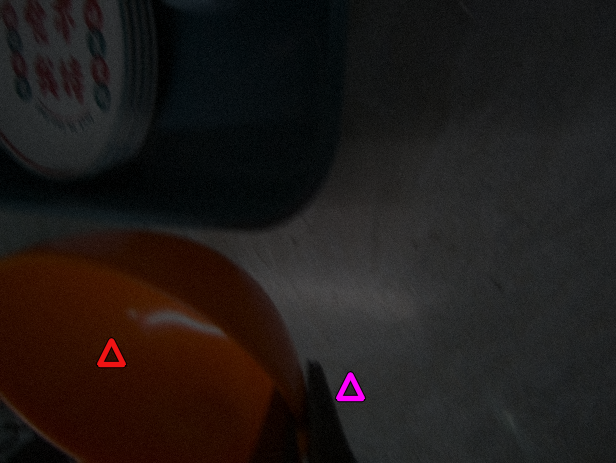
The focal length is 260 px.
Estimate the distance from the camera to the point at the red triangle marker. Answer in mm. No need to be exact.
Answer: about 114 millimeters
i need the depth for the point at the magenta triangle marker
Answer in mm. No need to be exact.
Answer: about 241 millimeters
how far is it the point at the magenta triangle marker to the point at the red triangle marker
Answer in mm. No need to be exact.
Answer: about 197 millimeters
